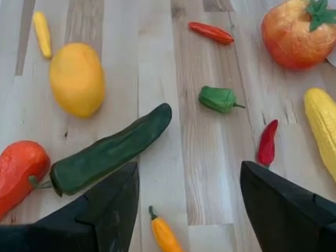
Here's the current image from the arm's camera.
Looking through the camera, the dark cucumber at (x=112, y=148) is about 9 inches away.
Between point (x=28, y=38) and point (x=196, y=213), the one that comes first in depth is point (x=196, y=213).
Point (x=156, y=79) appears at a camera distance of 12 inches.
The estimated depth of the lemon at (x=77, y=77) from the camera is 9 inches.
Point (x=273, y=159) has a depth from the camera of 10 inches.
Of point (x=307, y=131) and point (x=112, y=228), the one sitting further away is point (x=307, y=131).
